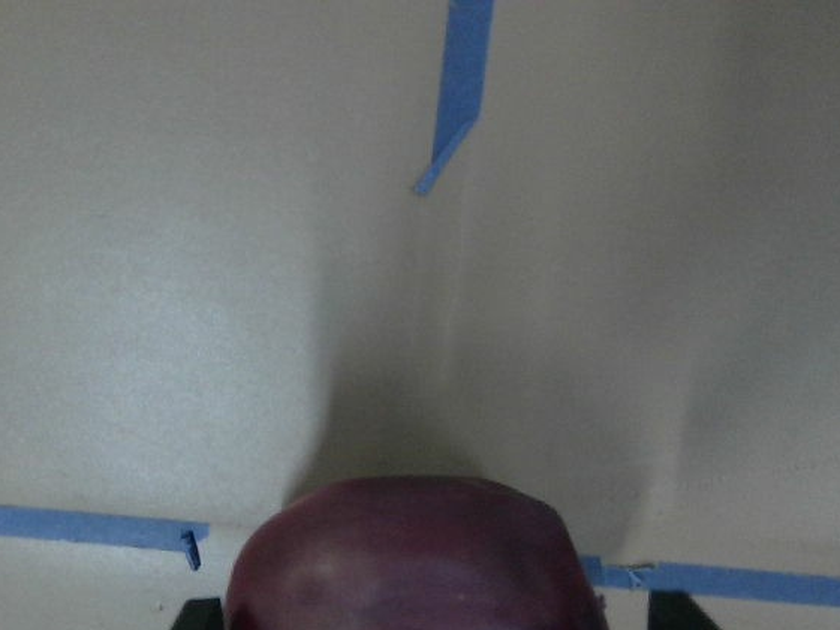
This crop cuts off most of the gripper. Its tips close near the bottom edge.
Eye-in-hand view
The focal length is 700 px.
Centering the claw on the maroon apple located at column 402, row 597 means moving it 0.7 cm to the left and 1.0 cm up.
